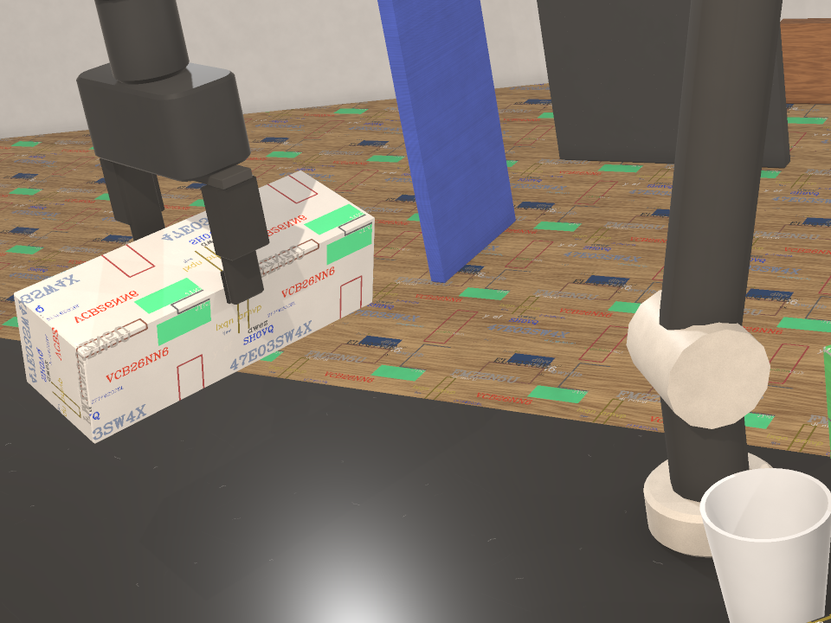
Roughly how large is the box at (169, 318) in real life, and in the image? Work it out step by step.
Actual size ≈ 22.9 cm
Edges: (27, 379), (374, 231)
Apparent size = √((374 − 27)² + (379 − 231)²) = 377 px
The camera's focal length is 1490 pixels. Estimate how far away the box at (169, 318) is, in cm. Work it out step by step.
Depth = focal length × actual size ÷ apparent size = 1490 × 22.9 ÷ 377 = 90.5 cm
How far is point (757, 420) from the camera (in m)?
2.565
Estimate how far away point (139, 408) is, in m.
0.860
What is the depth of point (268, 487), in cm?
121.0
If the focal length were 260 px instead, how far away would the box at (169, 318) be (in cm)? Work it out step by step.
Depth = focal length × actual size ÷ apparent size = 260 × 22.9 ÷ 377 = 15.8 cm
